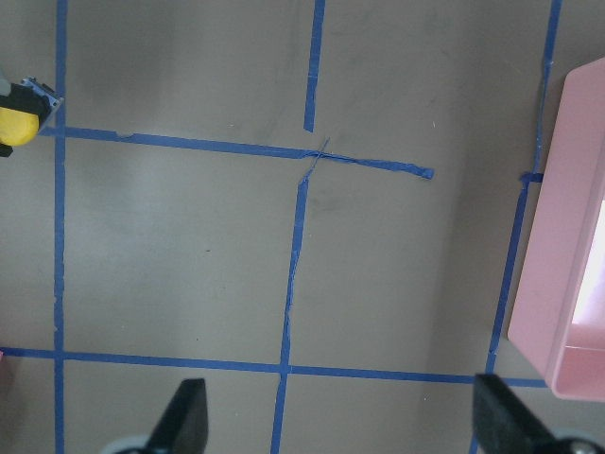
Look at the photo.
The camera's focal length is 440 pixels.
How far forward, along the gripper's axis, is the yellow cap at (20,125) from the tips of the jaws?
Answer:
15.9 centimeters.
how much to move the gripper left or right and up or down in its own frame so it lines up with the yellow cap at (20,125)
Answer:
21.4 centimeters to the left / 11.5 centimeters up.
